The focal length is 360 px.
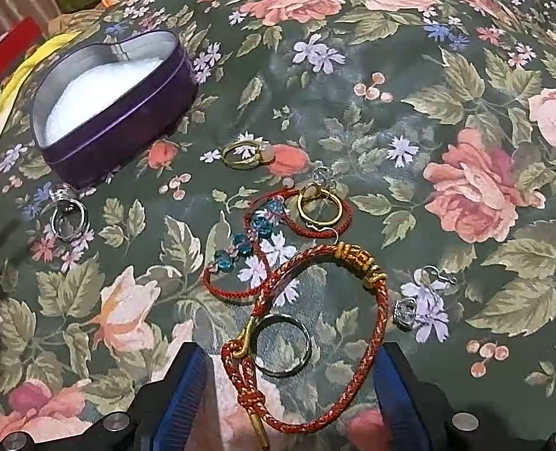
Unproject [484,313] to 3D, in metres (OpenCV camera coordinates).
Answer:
(0.073, 0.030, 0.110)

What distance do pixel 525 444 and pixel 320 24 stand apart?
0.208 meters

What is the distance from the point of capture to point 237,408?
0.366 ft

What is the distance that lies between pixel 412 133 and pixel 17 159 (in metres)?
0.244

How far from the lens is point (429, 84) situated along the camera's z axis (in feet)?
0.529

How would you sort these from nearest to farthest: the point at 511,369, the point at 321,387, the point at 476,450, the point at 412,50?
1. the point at 476,450
2. the point at 511,369
3. the point at 321,387
4. the point at 412,50

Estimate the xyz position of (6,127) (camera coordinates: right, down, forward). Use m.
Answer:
(-0.230, -0.091, 0.238)

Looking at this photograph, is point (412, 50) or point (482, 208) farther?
point (412, 50)

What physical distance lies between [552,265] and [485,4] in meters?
0.308

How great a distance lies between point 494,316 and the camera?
107mm

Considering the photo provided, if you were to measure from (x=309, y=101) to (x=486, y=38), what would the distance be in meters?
0.113

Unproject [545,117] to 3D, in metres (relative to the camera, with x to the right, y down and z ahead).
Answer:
(0.134, -0.059, 0.141)

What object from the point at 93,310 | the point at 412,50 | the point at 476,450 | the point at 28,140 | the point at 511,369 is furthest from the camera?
the point at 28,140

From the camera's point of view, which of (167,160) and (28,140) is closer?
(167,160)

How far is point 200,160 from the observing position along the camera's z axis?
177 millimetres

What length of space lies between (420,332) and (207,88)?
17.1 centimetres

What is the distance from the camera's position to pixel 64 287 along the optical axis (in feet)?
0.472

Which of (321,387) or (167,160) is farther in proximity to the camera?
(167,160)

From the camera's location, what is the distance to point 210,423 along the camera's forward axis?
0.358 ft

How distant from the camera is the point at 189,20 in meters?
0.236

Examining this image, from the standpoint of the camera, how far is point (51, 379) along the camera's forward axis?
12.0cm

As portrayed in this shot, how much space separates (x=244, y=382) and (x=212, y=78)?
16.8 centimetres

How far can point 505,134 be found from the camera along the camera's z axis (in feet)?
0.483
